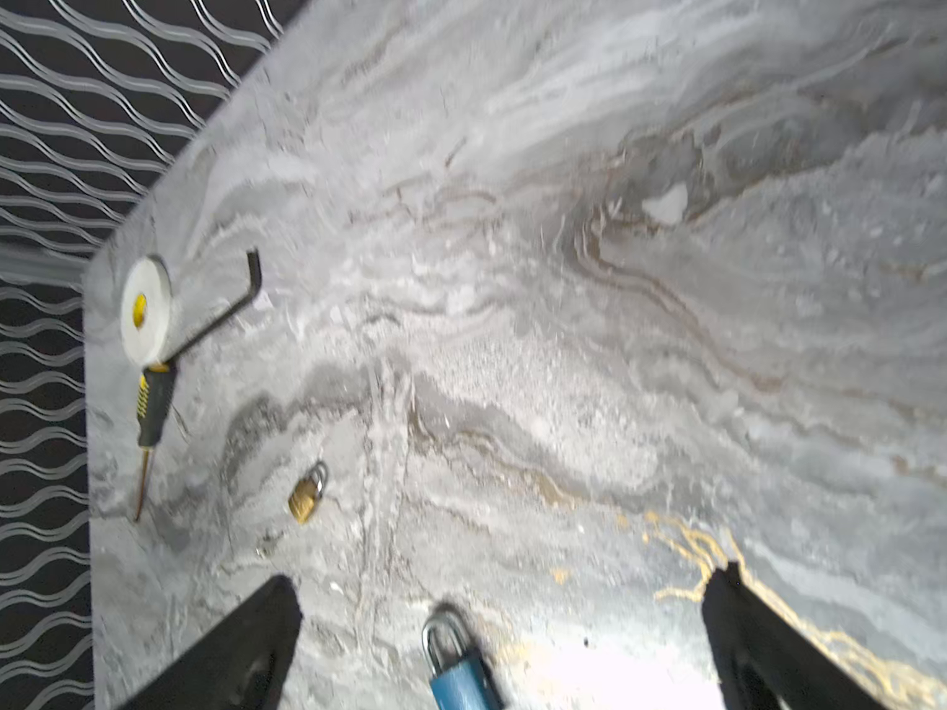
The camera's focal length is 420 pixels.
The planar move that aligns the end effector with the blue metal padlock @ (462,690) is 0.8 inches left and 6.9 inches down.
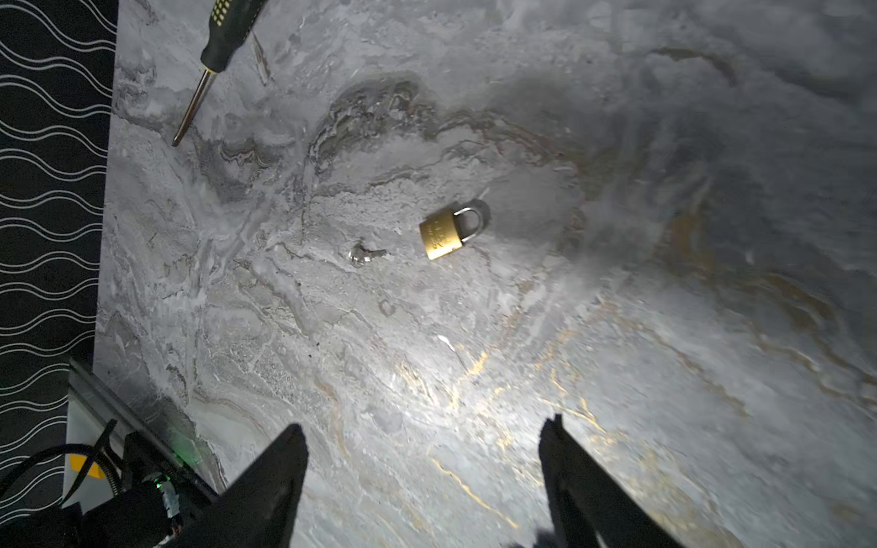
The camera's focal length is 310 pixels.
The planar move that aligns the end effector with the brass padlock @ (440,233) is 0.5 inches right and 0.7 inches up.
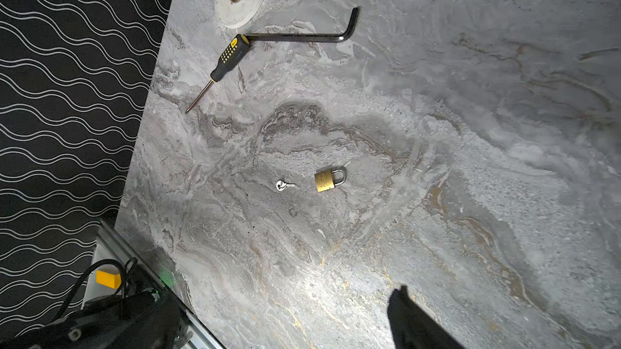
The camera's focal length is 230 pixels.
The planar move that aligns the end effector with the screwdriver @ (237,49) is 2.9 inches left and 3.7 inches up.
